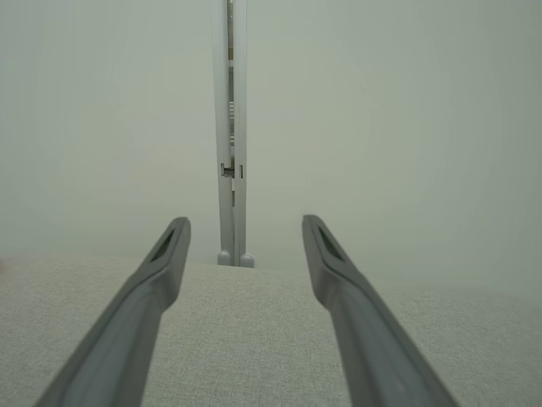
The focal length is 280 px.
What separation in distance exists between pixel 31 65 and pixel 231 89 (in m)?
0.58

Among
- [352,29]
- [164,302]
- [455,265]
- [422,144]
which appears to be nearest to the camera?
[164,302]

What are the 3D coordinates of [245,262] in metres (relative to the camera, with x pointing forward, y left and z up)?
(0.806, 0.073, -0.170)

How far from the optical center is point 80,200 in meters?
0.80

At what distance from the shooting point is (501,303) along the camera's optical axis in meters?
0.45

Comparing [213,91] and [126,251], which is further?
[126,251]

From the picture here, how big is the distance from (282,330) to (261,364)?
5.6 centimetres

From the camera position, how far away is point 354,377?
2.63 inches

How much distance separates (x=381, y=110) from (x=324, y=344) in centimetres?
55.3

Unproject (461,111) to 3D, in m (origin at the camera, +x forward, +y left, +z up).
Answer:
(0.674, -0.429, 0.208)

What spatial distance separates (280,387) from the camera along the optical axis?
0.27 metres

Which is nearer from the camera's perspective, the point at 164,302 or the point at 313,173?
the point at 164,302

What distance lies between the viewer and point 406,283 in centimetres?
48.3

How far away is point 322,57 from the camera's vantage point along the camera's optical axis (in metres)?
0.66

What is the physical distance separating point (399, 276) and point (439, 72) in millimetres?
506

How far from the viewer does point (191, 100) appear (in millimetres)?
706

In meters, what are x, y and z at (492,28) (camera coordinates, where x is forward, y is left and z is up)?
(0.627, -0.470, 0.373)

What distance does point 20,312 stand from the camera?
335 mm

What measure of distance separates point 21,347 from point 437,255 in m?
0.87

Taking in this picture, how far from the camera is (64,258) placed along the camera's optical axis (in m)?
0.50

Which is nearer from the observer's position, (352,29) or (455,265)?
(352,29)

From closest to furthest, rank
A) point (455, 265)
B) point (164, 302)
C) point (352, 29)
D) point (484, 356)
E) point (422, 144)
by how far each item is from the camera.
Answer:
1. point (164, 302)
2. point (484, 356)
3. point (352, 29)
4. point (422, 144)
5. point (455, 265)

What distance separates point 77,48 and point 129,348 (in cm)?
90.5
